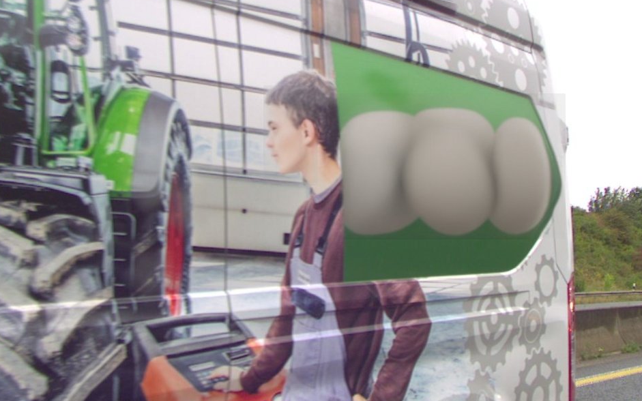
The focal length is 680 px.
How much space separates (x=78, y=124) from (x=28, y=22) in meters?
0.21

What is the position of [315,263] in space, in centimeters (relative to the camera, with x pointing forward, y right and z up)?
(171, -2, -16)

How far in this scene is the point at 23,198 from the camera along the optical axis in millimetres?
1368

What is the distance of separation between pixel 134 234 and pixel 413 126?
1.20 metres

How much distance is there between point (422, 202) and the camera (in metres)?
2.18

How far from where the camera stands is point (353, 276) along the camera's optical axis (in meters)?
1.98

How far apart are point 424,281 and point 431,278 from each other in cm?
16

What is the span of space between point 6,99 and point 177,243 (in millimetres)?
518

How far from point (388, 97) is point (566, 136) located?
1.34 m

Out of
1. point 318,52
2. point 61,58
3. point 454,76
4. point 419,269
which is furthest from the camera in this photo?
point 454,76

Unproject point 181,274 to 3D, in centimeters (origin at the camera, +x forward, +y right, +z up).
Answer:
(159, -33, -17)

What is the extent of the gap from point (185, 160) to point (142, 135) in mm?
306

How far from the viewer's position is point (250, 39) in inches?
65.9

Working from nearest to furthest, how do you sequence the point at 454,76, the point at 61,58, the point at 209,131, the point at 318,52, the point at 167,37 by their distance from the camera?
the point at 61,58
the point at 167,37
the point at 209,131
the point at 318,52
the point at 454,76

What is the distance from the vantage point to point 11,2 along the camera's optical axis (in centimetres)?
134

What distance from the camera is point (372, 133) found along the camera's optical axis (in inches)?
86.4

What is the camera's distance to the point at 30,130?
4.76 ft

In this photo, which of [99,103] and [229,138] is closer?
[99,103]

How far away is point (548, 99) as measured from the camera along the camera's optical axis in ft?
9.97

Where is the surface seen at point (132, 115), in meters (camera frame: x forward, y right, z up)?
(1.46, -0.41, 0.17)

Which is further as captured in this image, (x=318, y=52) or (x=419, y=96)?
(x=419, y=96)

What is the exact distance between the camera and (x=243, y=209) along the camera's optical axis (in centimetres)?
162

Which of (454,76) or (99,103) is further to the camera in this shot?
(454,76)
